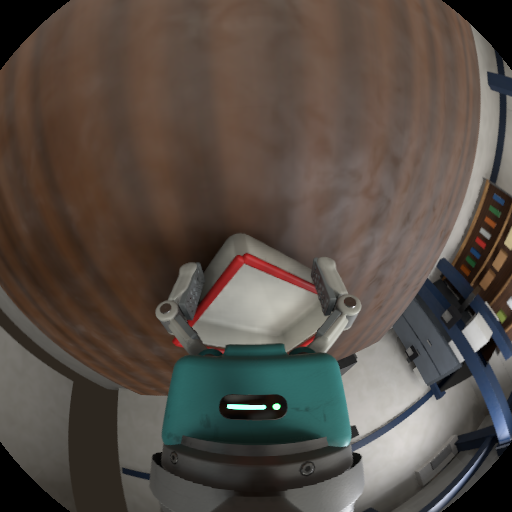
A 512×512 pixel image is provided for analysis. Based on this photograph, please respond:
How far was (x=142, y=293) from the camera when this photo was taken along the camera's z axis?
14.0 cm

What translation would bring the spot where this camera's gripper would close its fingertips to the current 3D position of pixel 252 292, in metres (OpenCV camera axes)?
(-0.004, 0.023, 0.042)

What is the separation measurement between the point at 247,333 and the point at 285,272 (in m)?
0.114

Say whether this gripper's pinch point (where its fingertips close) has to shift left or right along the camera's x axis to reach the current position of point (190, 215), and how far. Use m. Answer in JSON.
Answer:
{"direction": "left", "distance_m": 0.041}

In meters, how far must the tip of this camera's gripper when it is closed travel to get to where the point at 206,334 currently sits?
0.087

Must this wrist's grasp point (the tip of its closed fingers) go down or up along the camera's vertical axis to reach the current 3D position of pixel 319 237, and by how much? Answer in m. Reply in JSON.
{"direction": "up", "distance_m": 0.023}

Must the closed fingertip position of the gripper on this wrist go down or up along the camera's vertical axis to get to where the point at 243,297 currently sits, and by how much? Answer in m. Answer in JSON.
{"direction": "down", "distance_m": 0.028}

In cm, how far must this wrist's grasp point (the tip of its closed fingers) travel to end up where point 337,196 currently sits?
7.7

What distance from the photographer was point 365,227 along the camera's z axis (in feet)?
0.487

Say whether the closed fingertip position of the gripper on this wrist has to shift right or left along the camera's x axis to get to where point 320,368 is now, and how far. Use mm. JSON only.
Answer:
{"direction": "right", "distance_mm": 19}

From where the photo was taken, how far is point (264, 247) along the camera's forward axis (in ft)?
0.409

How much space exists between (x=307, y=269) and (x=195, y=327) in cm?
11.0

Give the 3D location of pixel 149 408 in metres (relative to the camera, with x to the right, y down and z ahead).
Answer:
(-2.127, 3.045, 2.512)

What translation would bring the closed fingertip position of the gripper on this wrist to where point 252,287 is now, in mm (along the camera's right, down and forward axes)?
(-4, 18, 38)

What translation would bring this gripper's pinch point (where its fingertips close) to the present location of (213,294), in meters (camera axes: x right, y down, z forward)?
(-0.025, 0.014, -0.015)

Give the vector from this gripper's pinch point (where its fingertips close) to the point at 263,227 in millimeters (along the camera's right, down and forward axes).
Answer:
(4, -27, 8)

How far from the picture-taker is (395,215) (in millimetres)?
148

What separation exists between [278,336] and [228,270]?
0.509ft

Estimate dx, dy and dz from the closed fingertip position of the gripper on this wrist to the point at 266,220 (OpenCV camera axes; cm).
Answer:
(0.6, -3.2, 0.5)

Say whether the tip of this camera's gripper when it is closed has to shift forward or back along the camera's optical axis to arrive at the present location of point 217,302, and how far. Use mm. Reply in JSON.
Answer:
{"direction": "forward", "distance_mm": 40}
